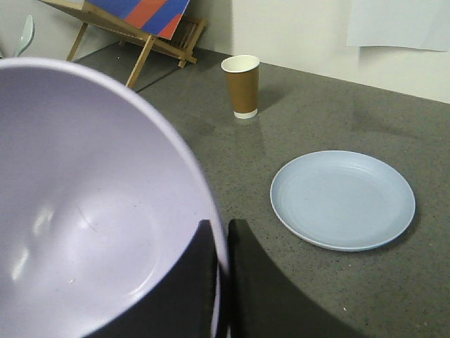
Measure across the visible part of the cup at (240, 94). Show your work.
Actual size ≈ 14.6 cm
Opposite edges: (240, 55), (240, 117)
Size in the image = 117 − 55 = 62 px
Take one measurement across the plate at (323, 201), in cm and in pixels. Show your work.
Actual size ≈ 21.5 cm
Opposite edges: (271, 201), (414, 201)
Size in the image = 414 − 271 = 143 px
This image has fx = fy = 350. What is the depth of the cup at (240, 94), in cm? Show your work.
Distance from the camera = focal length × actual size ÷ size in the image = 350 × 14.6 ÷ 62 = 82.4 cm
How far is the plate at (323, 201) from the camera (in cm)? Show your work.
Distance from the camera = focal length × actual size ÷ size in the image = 350 × 21.5 ÷ 143 = 52.6 cm
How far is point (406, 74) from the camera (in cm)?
80.1
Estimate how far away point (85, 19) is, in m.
1.073
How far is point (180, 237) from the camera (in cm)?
14.8
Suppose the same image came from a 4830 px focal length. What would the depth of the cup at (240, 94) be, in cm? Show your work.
Distance from the camera = focal length × actual size ÷ size in the image = 4830 × 14.6 ÷ 62 = 1137.4 cm
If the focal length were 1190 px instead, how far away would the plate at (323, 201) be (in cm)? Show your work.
Distance from the camera = focal length × actual size ÷ size in the image = 1190 × 21.5 ÷ 143 = 178.9 cm
